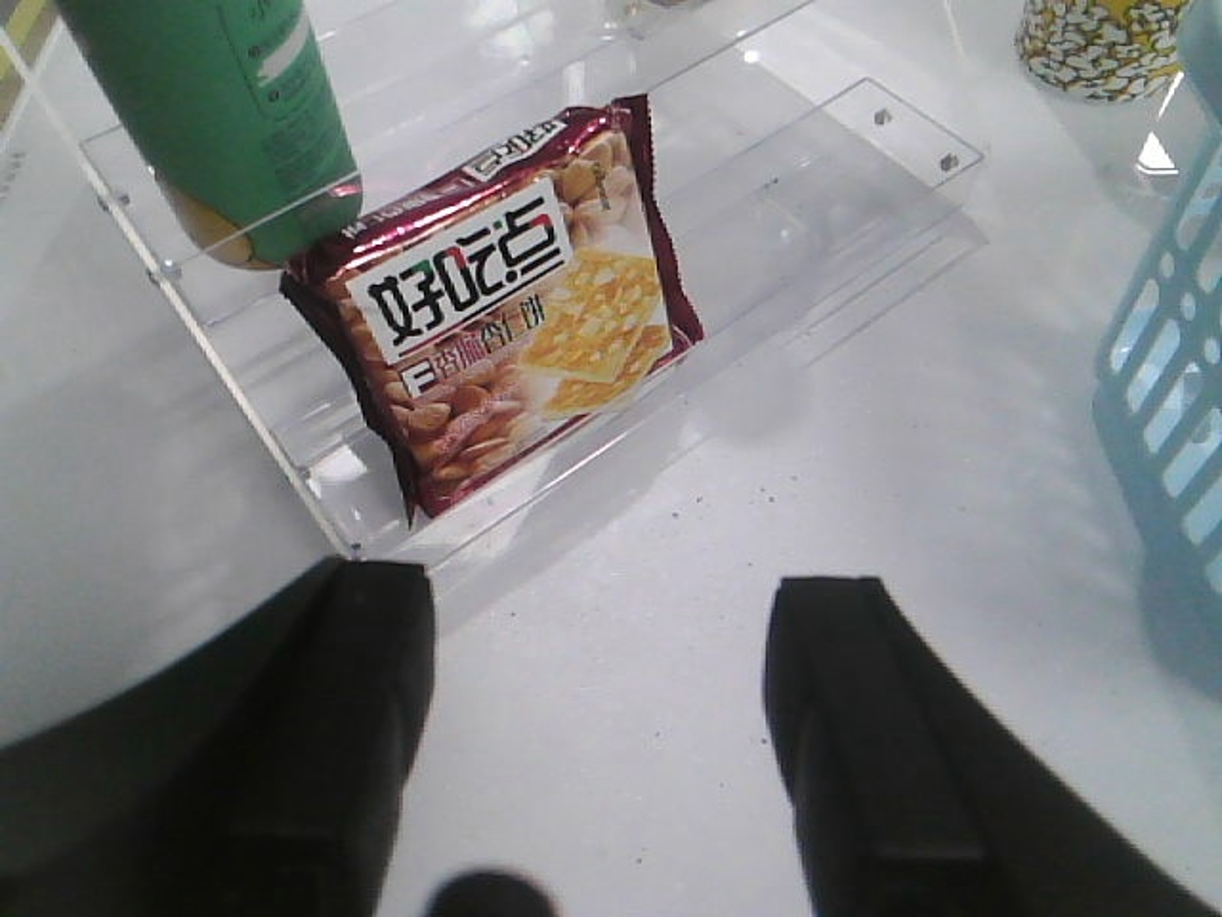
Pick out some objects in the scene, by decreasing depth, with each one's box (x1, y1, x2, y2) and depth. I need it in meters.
- clear acrylic shelf: [61, 0, 981, 571], 0.506 m
- yellow patterned cup: [1016, 0, 1188, 101], 0.493 m
- light blue plastic basket: [1094, 0, 1222, 606], 0.356 m
- dark red snack package: [281, 96, 703, 516], 0.340 m
- green can: [57, 0, 361, 267], 0.279 m

